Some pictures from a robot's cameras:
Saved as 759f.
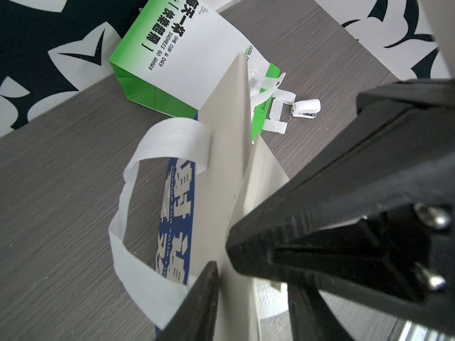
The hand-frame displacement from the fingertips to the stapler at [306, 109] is 12 centimeters right, 0 centimeters up and 35 centimeters forward.
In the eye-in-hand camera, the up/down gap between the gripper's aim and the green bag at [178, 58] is 9 centimeters up.
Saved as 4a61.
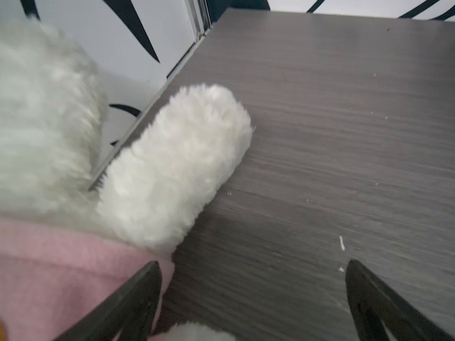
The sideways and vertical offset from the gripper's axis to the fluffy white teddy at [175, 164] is 4 centimeters left and 4 centimeters up.
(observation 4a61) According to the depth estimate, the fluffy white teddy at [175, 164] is 11 centimeters from the camera.
